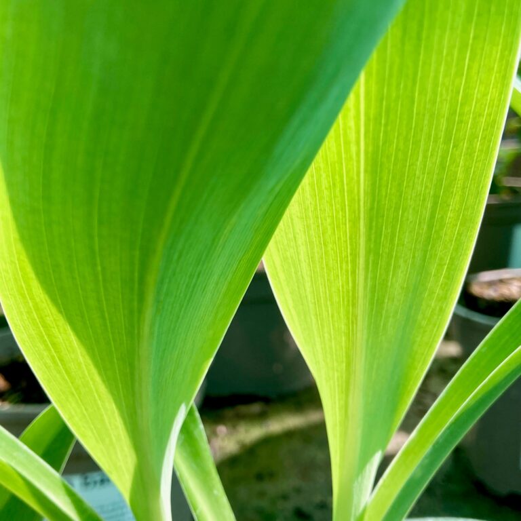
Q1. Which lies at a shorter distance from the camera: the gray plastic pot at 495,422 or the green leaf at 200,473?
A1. Of the gray plastic pot at 495,422 and the green leaf at 200,473, the camera is closer to the green leaf.

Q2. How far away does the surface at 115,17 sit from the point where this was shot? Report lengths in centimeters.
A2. The z-distance from the camera to the surface at 115,17 is 31.1 cm.

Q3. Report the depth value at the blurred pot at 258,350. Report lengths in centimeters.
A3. Seen from the camera, the blurred pot at 258,350 lies at a depth of 94.0 cm.

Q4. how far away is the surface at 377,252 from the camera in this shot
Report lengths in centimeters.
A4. The z-distance from the camera to the surface at 377,252 is 43.5 cm.

